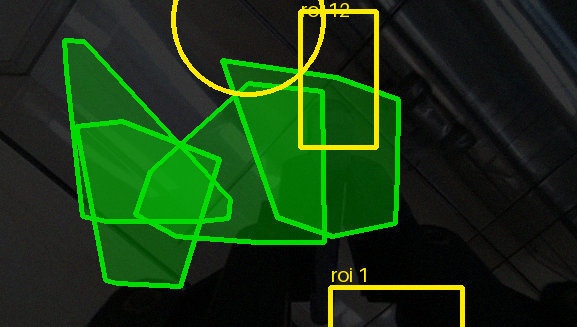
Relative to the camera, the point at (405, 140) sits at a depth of 176 millimetres.
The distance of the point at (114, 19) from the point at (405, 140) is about 159 millimetres.
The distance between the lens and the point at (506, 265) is 188 millimetres.
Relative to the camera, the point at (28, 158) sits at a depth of 184 millimetres.
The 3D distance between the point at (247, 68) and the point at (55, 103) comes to 101 millimetres.
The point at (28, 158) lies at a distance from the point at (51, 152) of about 13 millimetres.
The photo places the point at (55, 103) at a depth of 178 millimetres.
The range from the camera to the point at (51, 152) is 183 millimetres.
